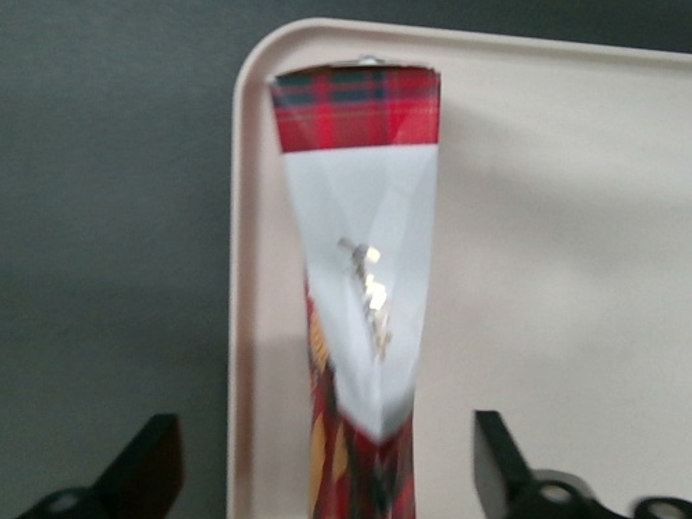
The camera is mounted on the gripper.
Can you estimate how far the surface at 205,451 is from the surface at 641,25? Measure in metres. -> Around 0.278 metres
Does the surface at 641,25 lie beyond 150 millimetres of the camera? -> Yep
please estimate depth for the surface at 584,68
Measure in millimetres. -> Around 217 millimetres
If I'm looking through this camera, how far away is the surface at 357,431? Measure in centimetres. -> Around 13.2 centimetres
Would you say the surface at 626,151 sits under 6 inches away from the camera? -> Nope
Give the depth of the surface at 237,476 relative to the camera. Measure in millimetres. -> Around 265 millimetres
